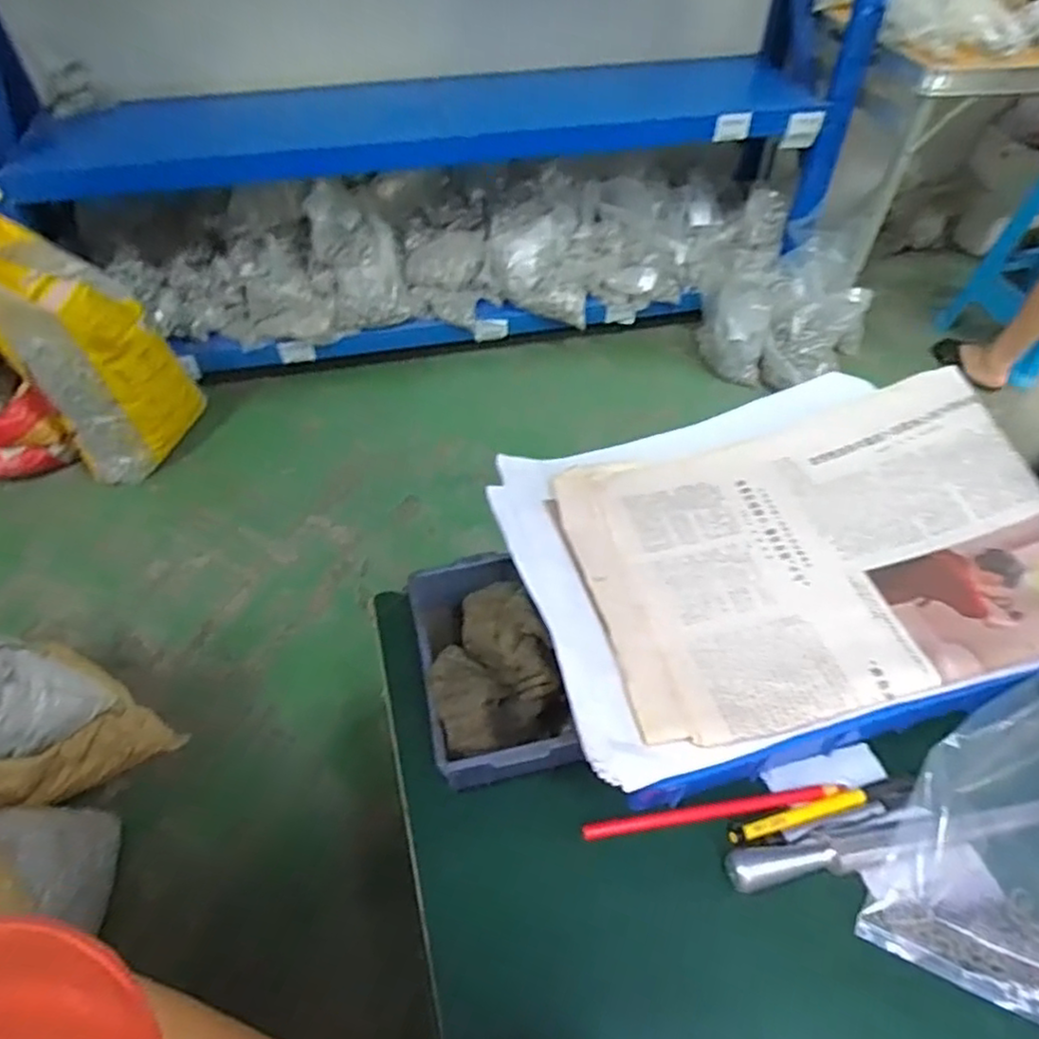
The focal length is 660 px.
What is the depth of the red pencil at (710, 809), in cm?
41.3
